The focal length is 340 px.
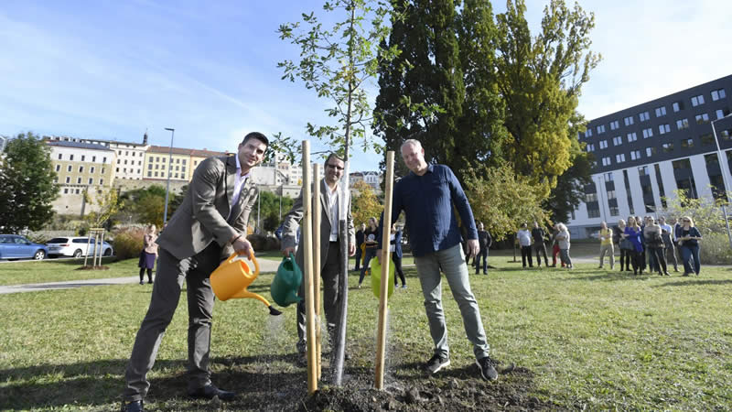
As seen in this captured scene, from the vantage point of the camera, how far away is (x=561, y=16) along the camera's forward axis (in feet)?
63.5

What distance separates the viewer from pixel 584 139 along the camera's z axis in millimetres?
57281

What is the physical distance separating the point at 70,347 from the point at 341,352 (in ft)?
10.8

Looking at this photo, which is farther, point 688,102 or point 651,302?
point 688,102

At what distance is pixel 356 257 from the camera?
567 inches

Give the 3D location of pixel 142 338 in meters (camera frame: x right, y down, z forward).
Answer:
(-1.53, 0.90, 2.30)

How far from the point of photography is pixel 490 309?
5.53m

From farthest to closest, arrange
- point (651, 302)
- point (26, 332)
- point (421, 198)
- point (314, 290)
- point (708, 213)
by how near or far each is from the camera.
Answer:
1. point (708, 213)
2. point (651, 302)
3. point (26, 332)
4. point (421, 198)
5. point (314, 290)

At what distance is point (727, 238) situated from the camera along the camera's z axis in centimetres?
1416

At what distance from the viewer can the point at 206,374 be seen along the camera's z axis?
2.62m

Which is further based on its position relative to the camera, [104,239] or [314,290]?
[104,239]

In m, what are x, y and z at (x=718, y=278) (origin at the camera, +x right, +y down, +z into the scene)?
(9.24, 1.91, 8.81)

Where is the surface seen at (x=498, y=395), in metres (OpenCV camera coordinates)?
(0.96, 1.38, 2.44)

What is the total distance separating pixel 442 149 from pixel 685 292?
1488cm

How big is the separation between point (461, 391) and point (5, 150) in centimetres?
4823

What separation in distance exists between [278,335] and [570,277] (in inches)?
353

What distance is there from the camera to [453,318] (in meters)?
4.91

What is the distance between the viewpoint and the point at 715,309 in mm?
5152

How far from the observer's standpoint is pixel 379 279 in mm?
2873

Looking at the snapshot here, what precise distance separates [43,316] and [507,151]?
21864mm

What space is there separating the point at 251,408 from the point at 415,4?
75.1 feet

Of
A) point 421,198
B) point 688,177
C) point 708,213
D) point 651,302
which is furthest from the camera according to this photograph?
point 688,177
